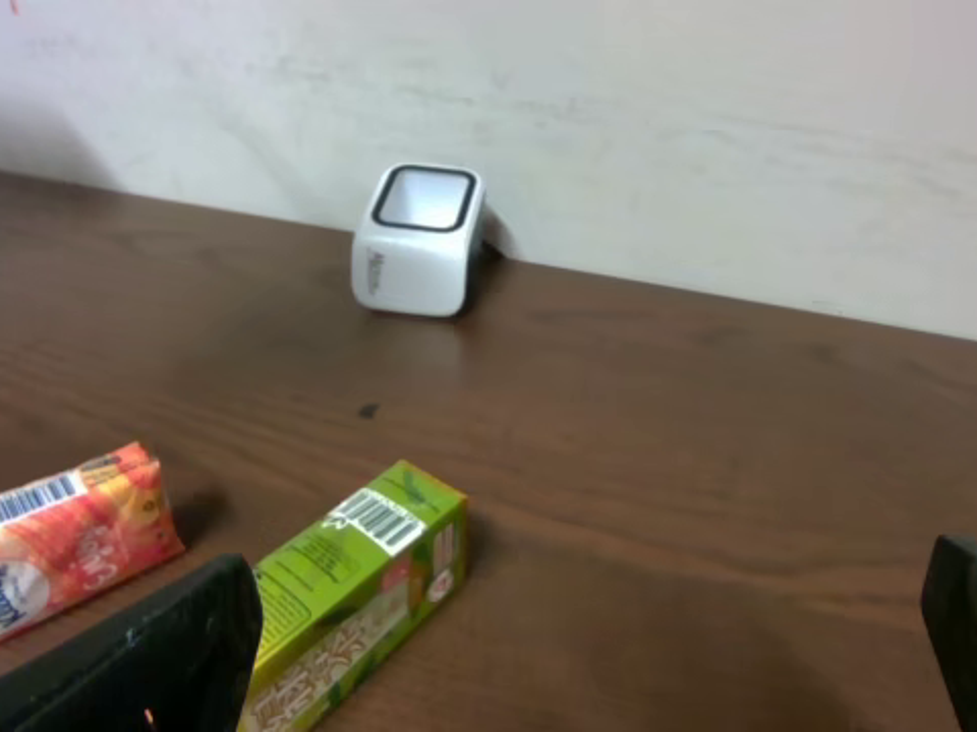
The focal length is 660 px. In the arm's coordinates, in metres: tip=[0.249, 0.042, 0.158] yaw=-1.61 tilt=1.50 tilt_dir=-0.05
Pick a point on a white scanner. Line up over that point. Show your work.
White scanner: pixel (418, 230)
Spot straight below the gripper: below the picture
Error right in the picture ≈ -0.113 m
Error up in the picture ≈ 0.404 m
Picture right, in the arm's axes = (cos(yaw), sin(yaw)) = (cos(-1.61), sin(-1.61)) = (-0.039, -0.999)
Picture up, in the arm's axes = (-sin(yaw), cos(yaw)) = (0.999, -0.039)
Move = error right × picture right + error up × picture up = -0.113 × (-0.039, -0.999) + 0.404 × (0.999, -0.039) = (0.408, 0.097) m
Goal = tip + move = (0.249, 0.042) + (0.408, 0.097) = (0.657, 0.139) m
Distance to move = √(0.408² + 0.097²) = 0.419 m
Lined up to begin with (within 0.02 m)? 0.419 ≥ 0.02, so no
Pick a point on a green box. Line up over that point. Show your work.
Green box: pixel (361, 578)
Spot straight below the gripper: below the picture
Error right in the picture ≈ -0.065 m
Error up in the picture ≈ 0.093 m
Picture right, in the arm's axes = (cos(yaw), sin(yaw)) = (cos(-1.61), sin(-1.61)) = (-0.039, -0.999)
Picture up, in the arm's axes = (-sin(yaw), cos(yaw)) = (0.999, -0.039)
Move = error right × picture right + error up × picture up = -0.065 × (-0.039, -0.999) + 0.093 × (0.999, -0.039) = (0.095, 0.061) m
Goal = tip + move = (0.249, 0.042) + (0.095, 0.061) = (0.344, 0.103) m
Distance to move = √(0.095² + 0.061²) = 0.113 m
Lined up to begin with (within 0.02 m)? 0.113 ≥ 0.02, so no
